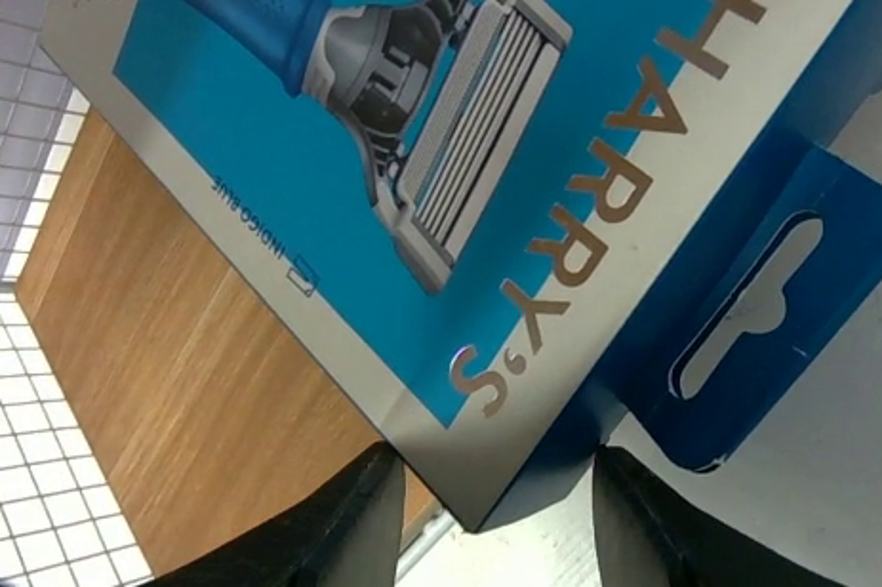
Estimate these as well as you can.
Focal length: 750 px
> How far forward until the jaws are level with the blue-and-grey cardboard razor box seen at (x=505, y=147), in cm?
1.9 cm
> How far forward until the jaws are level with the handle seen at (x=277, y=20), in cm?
6.3 cm
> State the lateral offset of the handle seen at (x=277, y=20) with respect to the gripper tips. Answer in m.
0.041 m left
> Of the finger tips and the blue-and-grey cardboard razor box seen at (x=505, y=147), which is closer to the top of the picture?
the blue-and-grey cardboard razor box seen at (x=505, y=147)
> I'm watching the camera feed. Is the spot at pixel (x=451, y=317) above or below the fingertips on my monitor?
above
